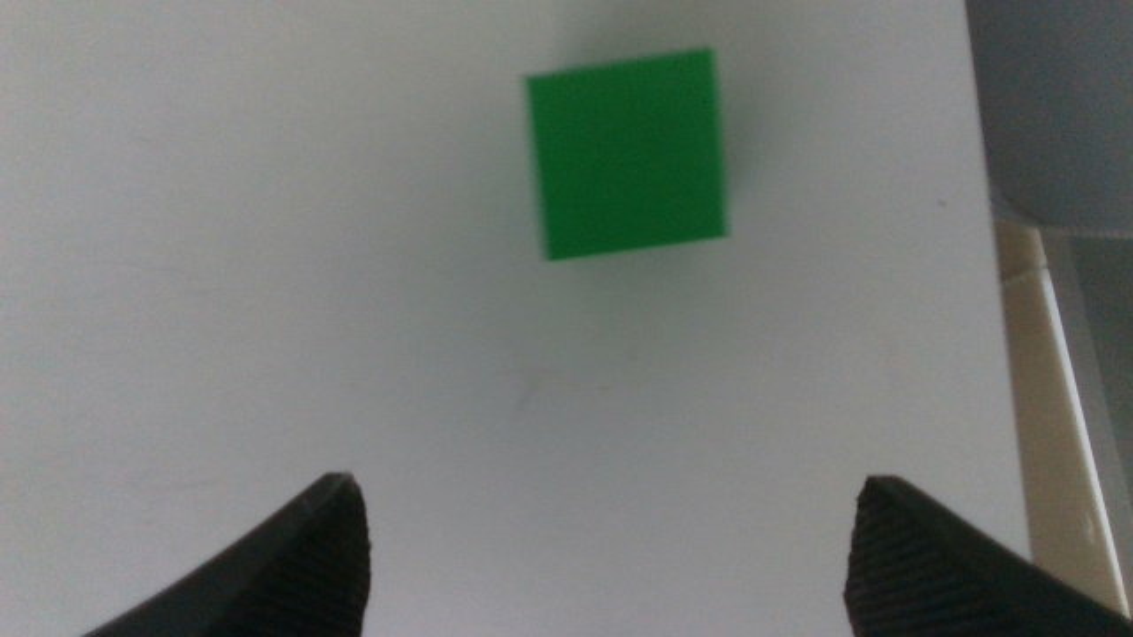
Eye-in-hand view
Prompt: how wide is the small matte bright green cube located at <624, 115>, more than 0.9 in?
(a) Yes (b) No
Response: (a)

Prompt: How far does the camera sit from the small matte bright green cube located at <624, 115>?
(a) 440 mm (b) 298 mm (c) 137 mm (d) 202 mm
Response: (d)

